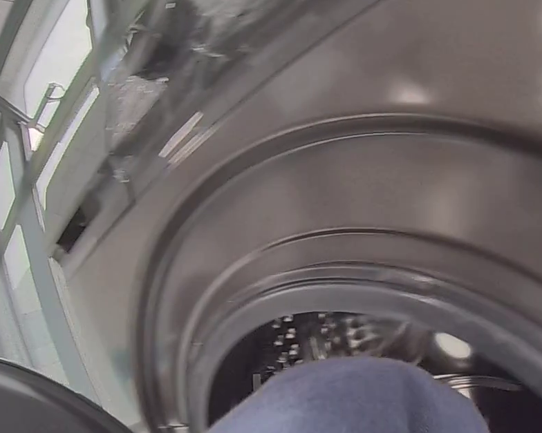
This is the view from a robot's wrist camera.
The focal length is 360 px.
How much distance separates the camera from point [510, 64]?
Approx. 11.1 cm.

Compute the depth of point [226, 77] in camera coordinates.
Approx. 19.9 cm.

For point [183, 243] and point [312, 211], whose distance to the camera is larger?
Point [183, 243].

how far is it point [431, 286] to point [531, 324]
Approx. 4.7 cm.

For this image, determine the depth of point [431, 286].
Approx. 14.3 cm.

What is the true 3D distance from point [92, 44] to point [226, 77]?
Approx. 185.1 cm.

